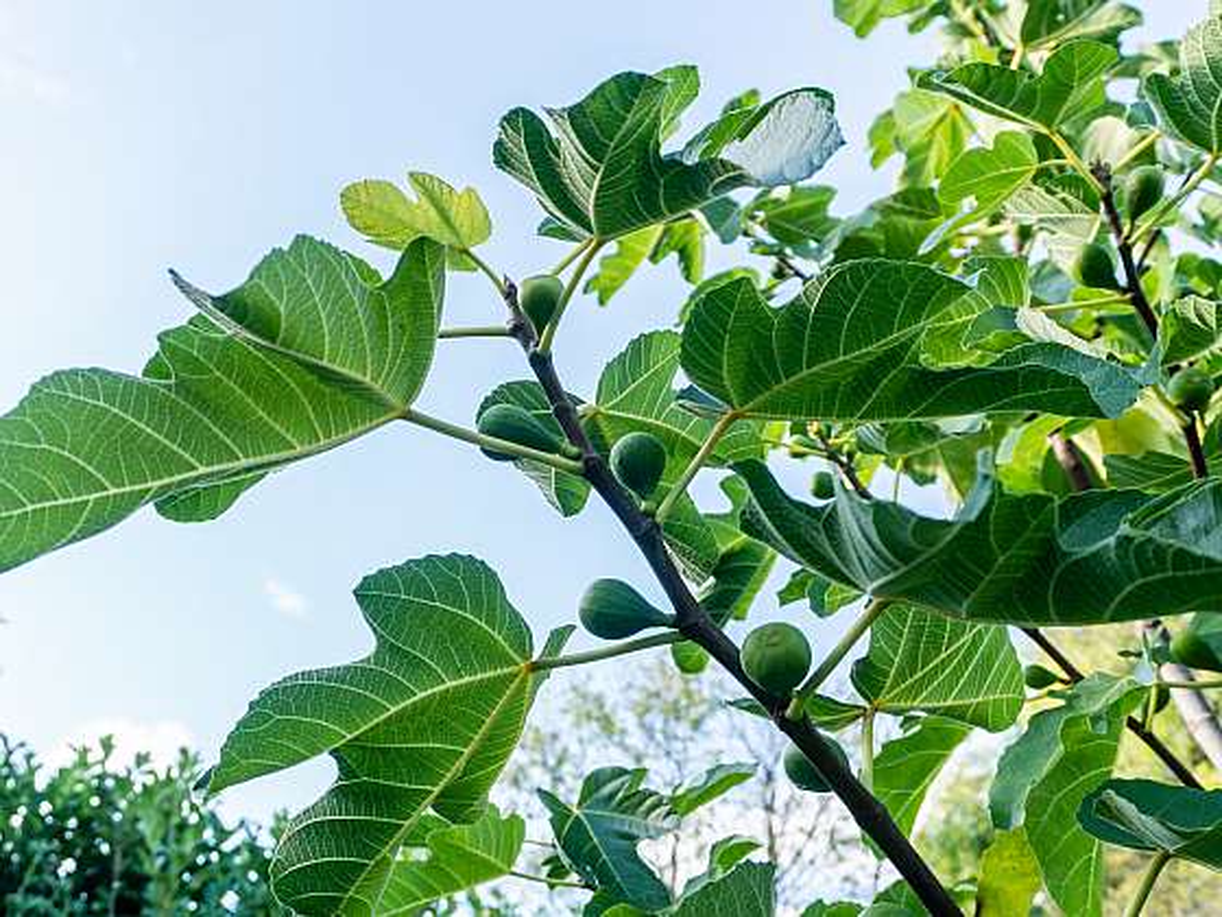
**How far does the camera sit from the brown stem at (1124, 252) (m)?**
Approximately 1.147 m.

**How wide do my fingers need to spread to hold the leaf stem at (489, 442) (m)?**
Approximately 0.006 m.

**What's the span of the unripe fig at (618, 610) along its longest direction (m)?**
Approximately 0.041 m.

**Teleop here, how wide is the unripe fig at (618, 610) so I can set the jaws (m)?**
Approximately 0.025 m.

